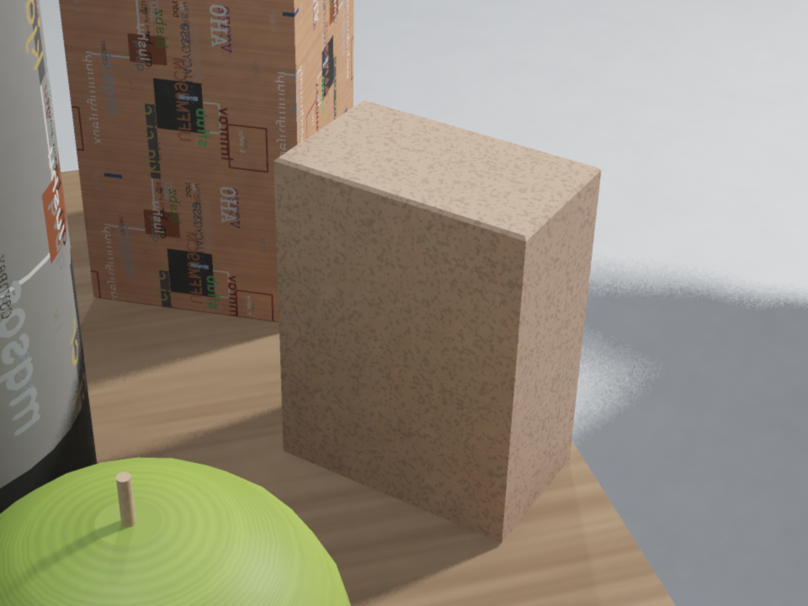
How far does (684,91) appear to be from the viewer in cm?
207.4

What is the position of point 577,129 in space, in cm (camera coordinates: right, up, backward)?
(23.8, 23.8, -196.5)

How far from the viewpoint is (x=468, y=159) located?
1.084ft

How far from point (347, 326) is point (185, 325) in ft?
0.321

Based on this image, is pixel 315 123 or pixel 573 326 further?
pixel 315 123

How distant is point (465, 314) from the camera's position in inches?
12.62

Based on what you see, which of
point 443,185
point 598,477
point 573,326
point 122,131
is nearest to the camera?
point 443,185

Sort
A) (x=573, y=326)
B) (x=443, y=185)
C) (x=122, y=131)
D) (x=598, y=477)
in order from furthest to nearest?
(x=598, y=477), (x=122, y=131), (x=573, y=326), (x=443, y=185)

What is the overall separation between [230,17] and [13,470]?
0.137 metres

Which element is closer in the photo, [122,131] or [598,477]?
[122,131]

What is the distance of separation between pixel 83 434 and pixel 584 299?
0.123 metres

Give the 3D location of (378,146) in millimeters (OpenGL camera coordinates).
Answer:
(-6, 37, -335)

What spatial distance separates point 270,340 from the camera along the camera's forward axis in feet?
1.378

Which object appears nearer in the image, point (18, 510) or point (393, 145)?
point (18, 510)

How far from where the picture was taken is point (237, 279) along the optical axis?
42.1 cm

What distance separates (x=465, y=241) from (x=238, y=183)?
112 millimetres

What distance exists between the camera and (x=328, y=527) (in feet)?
1.162

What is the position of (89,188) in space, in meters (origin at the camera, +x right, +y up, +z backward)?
(-0.091, 0.033, -0.414)

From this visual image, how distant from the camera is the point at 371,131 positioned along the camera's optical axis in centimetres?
34.1

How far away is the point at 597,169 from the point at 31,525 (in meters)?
0.151

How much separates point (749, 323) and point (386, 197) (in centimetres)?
132.0

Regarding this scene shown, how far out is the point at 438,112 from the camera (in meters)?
1.999

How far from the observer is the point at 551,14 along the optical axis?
230.3 centimetres
